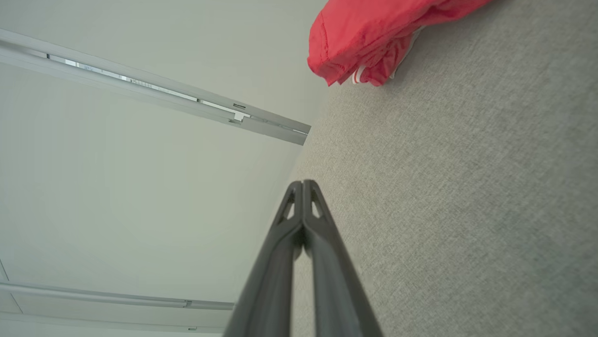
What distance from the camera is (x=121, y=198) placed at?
708 millimetres

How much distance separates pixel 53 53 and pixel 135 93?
0.189 metres

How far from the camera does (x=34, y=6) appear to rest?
465mm

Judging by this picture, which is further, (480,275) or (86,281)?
(86,281)

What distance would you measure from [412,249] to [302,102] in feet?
1.920

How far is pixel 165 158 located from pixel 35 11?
1.393ft

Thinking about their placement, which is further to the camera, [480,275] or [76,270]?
[76,270]

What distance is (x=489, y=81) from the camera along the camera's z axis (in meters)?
0.146

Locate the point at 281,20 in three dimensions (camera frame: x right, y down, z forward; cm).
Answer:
(-4.2, -35.5, 56.9)

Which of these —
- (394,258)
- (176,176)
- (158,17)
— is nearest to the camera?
(394,258)

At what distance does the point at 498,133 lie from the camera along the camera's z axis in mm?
135

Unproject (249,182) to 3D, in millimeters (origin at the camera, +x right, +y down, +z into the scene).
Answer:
(-162, 49, 784)

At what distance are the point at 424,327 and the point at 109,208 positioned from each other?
872mm

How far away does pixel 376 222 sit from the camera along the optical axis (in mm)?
205

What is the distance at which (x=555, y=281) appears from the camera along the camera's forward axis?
0.101 metres

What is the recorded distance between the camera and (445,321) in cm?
13.9

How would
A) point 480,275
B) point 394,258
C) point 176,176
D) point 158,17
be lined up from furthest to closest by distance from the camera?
point 176,176, point 158,17, point 394,258, point 480,275

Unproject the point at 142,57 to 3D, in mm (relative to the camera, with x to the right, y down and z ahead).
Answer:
(-375, -265, 554)

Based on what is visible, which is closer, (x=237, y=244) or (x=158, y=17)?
(x=158, y=17)

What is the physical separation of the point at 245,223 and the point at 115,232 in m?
0.421

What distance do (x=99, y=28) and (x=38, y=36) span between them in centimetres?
14.1

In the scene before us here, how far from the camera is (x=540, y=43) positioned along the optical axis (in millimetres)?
125

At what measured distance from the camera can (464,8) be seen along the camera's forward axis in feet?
0.497
